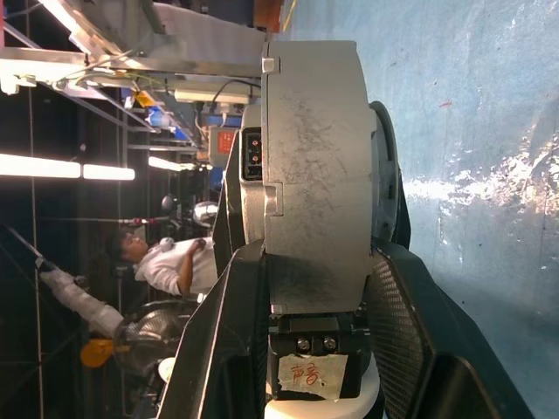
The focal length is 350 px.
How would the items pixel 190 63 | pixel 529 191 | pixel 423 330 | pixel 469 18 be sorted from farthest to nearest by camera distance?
pixel 190 63
pixel 469 18
pixel 529 191
pixel 423 330

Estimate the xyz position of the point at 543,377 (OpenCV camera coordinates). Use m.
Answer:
(0.111, 0.068, 0.141)

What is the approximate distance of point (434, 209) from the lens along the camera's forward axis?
0.221 m

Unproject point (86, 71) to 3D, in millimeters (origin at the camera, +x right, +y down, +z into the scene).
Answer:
(-426, -318, 779)

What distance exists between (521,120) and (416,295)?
5.53 inches

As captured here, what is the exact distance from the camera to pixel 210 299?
7.3 centimetres

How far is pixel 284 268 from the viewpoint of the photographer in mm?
87

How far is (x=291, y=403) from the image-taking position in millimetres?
124

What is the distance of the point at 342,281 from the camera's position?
0.088 m

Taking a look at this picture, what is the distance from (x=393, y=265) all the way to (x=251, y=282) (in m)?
0.030

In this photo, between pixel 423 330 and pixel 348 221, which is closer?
pixel 423 330

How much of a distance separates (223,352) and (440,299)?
0.043 m

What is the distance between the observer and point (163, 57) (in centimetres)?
83.4

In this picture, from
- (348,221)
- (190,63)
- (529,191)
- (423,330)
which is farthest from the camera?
(190,63)

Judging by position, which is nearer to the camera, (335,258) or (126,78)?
(335,258)

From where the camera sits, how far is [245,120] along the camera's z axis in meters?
0.102

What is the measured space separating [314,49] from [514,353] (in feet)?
0.517

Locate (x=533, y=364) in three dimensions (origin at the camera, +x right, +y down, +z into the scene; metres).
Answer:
(0.110, 0.065, 0.146)

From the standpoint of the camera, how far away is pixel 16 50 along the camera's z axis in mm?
744

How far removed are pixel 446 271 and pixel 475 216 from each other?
40 mm

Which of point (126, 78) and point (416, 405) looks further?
point (126, 78)

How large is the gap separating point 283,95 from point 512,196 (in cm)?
13.3

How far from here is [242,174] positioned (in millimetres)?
95
